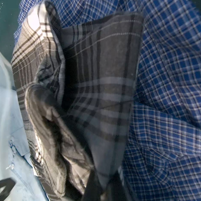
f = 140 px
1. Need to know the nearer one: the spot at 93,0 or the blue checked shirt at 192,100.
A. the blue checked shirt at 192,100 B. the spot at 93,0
A. the blue checked shirt at 192,100
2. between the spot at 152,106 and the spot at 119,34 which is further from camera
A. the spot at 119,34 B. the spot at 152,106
B. the spot at 152,106
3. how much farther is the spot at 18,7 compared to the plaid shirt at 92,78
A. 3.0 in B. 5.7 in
B. 5.7 in
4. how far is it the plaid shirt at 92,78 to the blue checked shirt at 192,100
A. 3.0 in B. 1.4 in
A. 3.0 in
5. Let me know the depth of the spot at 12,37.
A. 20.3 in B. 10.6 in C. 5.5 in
B. 10.6 in
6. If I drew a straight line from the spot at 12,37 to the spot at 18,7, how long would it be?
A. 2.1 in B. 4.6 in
A. 2.1 in
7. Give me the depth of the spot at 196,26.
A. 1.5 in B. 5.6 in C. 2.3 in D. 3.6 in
D. 3.6 in
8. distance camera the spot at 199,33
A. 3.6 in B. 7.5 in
A. 3.6 in
